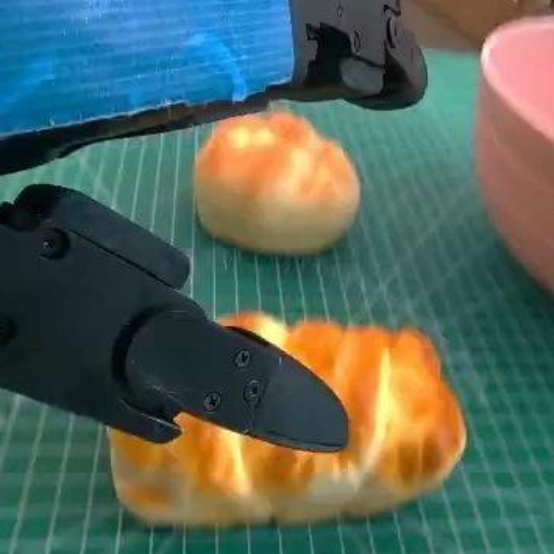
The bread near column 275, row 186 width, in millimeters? 76 mm
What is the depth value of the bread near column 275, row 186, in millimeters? 265 mm
